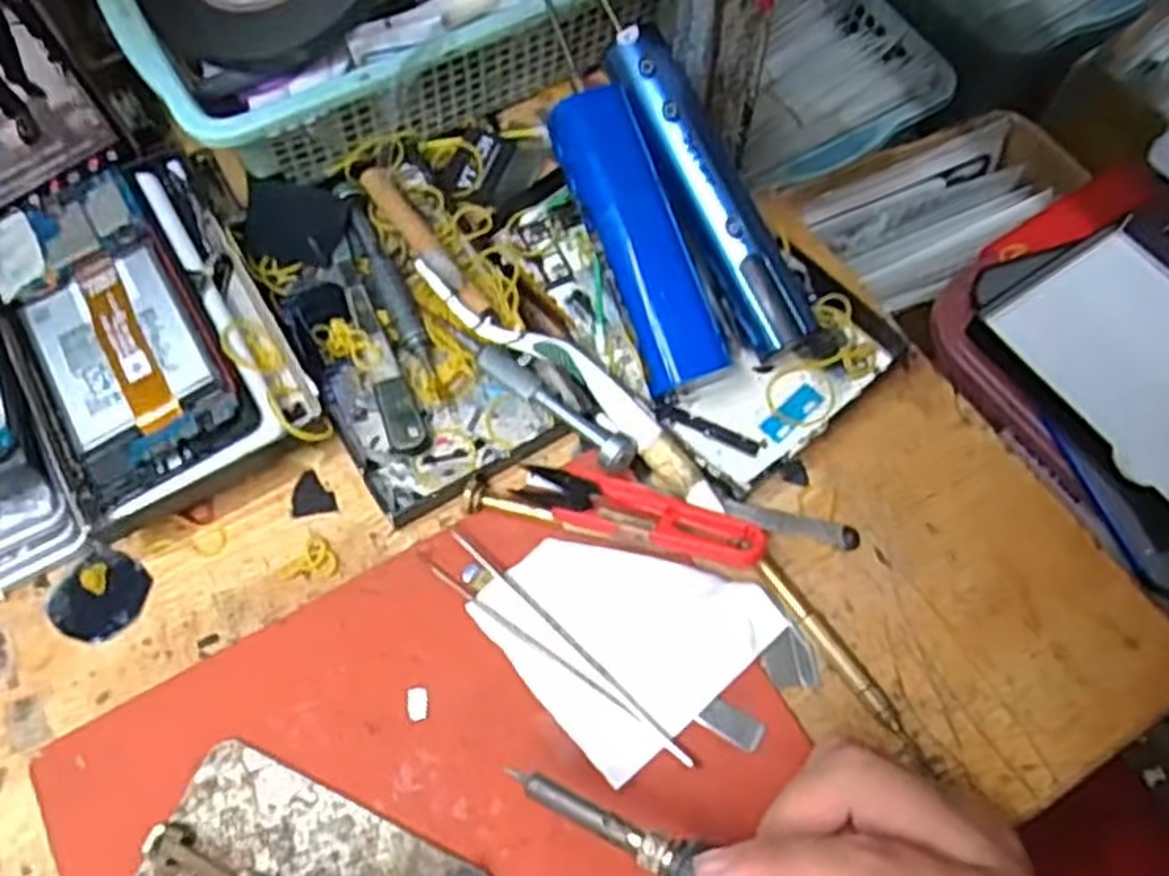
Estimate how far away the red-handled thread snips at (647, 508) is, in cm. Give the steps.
Edge pixels: (545, 507), (756, 566)
Physical size across the view ~ 8.7 cm
Size in the image = sqrt((756 - 545)**2 + (566 - 507)**2) = 219 px
Focal length ~ 930 px
Depth = focal length * physical size / size in the image = 930 * 8.7 / 219 = 36.9 cm
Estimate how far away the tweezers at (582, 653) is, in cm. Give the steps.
Edge pixels: (453, 529), (693, 765)
Physical size across the view ~ 12.8 cm
Size in the image = sqrt((693 - 453)**2 + (765 - 529)**2) = 337 px
Depth = focal length * physical size / size in the image = 930 * 12.8 / 337 = 35.3 cm
